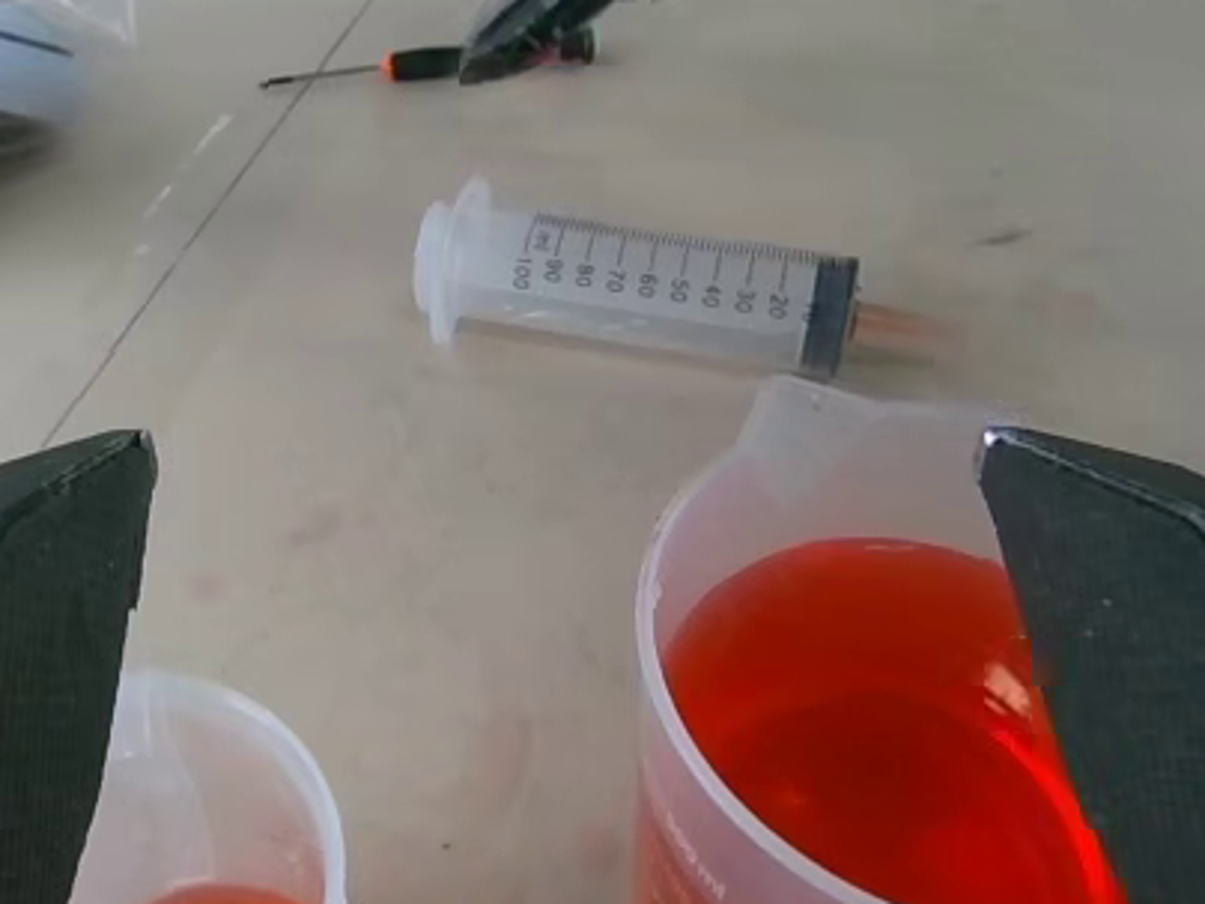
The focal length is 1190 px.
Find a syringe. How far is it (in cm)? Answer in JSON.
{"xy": [753, 302], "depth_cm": 34.6}
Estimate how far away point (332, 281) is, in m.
0.409
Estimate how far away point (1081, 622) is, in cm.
8.6
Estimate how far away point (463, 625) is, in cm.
30.1
